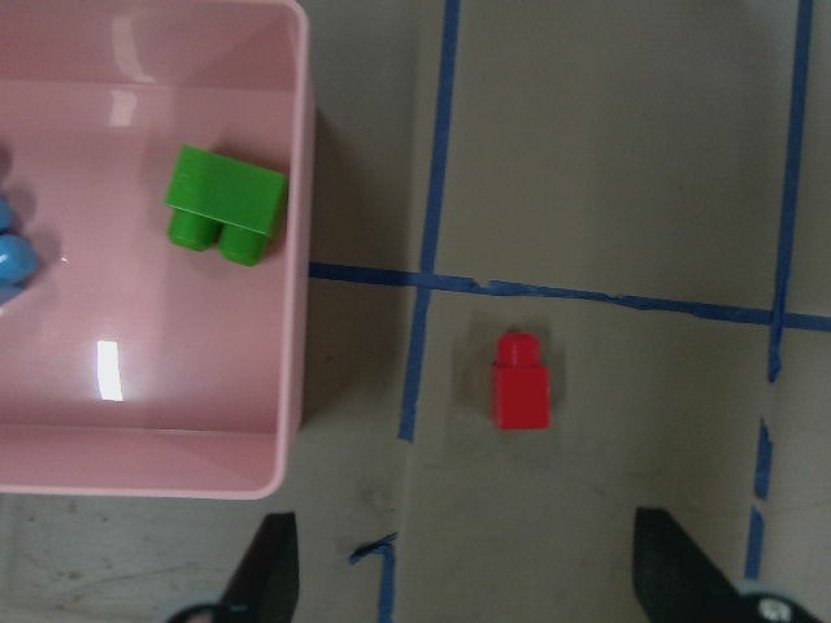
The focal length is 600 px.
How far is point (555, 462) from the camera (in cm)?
39.3
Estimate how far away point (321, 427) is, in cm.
38.8
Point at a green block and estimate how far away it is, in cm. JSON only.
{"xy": [229, 200], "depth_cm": 35.1}
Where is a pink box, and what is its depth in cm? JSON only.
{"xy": [151, 353], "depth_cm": 38.2}
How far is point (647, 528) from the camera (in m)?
0.14
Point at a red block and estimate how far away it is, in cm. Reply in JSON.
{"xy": [521, 377], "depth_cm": 36.1}
